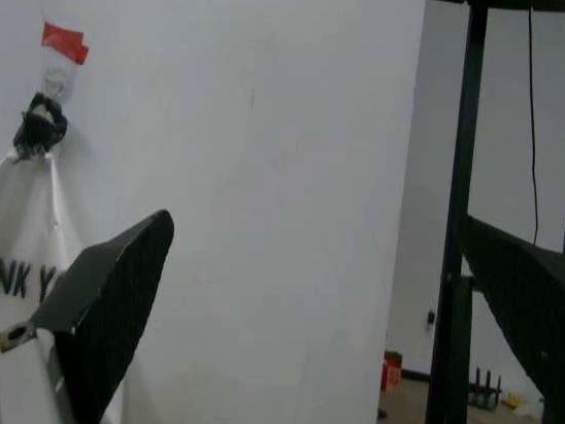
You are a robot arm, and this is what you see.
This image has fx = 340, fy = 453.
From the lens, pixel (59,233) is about 0.401 m away.
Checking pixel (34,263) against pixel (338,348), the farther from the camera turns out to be pixel (338,348).
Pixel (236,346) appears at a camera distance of 0.460 m.
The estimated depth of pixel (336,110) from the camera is 0.505 m.
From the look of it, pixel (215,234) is 0.464 m from the camera.
